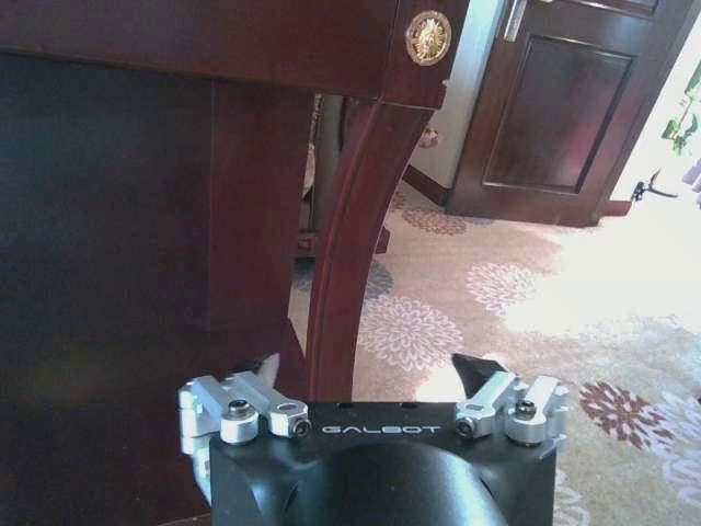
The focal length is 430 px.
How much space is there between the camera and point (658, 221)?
2520mm

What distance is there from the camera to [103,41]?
0.288 m

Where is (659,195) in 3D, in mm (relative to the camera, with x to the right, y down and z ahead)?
(2258, -511, 3057)

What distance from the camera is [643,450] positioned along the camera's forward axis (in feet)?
3.134

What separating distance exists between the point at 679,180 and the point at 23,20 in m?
3.975

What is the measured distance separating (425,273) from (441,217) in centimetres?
59.0

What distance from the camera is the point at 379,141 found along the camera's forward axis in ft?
1.402

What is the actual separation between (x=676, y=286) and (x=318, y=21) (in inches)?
78.95

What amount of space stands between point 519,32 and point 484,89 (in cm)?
23.7

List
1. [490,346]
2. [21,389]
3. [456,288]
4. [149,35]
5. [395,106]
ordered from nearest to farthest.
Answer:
[149,35] < [395,106] < [21,389] < [490,346] < [456,288]

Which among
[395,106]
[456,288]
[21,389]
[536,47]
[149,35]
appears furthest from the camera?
[536,47]

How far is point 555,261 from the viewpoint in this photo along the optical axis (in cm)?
177.5

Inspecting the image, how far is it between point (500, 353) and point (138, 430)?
89.4 centimetres

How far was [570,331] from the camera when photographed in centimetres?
132.8

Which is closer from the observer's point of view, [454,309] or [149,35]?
[149,35]

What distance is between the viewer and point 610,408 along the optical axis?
3.463 feet

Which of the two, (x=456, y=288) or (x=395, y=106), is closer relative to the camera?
(x=395, y=106)

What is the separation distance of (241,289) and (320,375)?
342 millimetres

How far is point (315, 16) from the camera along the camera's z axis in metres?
0.330

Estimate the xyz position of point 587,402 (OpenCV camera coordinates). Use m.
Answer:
(0.602, 0.339, 1.061)

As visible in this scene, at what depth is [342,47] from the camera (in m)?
0.350

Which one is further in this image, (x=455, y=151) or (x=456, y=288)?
(x=455, y=151)

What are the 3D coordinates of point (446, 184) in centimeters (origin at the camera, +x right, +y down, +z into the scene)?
(48.7, -39.6, 207.7)
